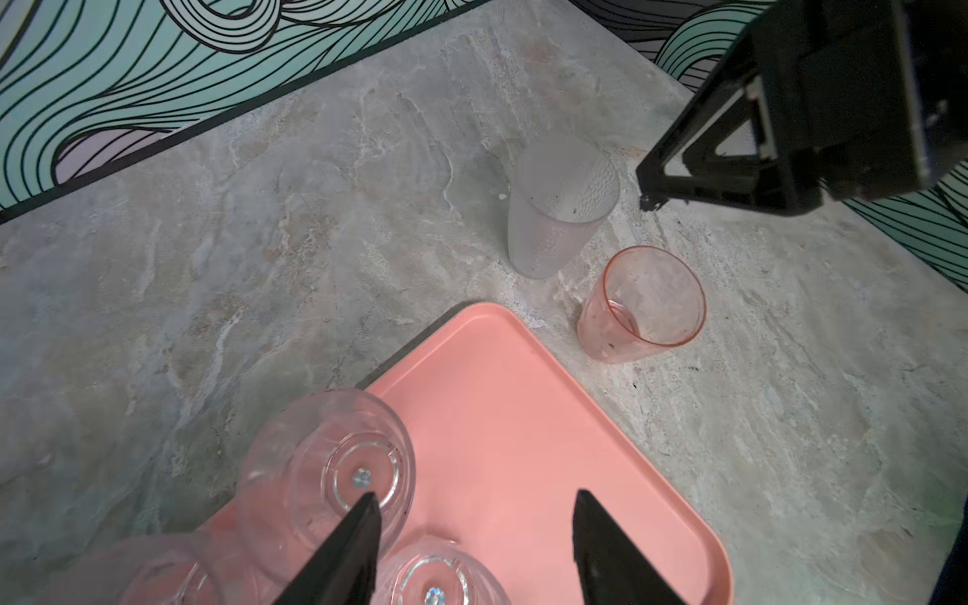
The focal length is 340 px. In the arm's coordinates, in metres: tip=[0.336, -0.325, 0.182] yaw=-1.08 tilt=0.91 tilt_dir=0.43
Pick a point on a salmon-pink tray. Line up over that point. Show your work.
Salmon-pink tray: at (516, 439)
Going straight down, the gripper lands at: (461, 485)
Gap right in the picture ≈ 0.042 m
Gap up in the picture ≈ 0.030 m
Picture right, in the arm's axes = (cos(yaw), sin(yaw)) = (cos(-1.08), sin(-1.08)) = (0.471, -0.882)
Picture up, in the arm's axes = (-sin(yaw), cos(yaw)) = (0.882, 0.471)
Move = gap right * picture right + gap up * picture up = 0.042 * (0.471, -0.882) + 0.030 * (0.882, 0.471) = (0.046, -0.023) m
Goal = tip + move = (0.336, -0.325) + (0.046, -0.023) = (0.382, -0.348) m
Length of the move = sqrt(0.046^2 + (-0.023)^2) = 0.051 m
Already lined up (within 0.02 m)? 0.051 >= 0.02, so no
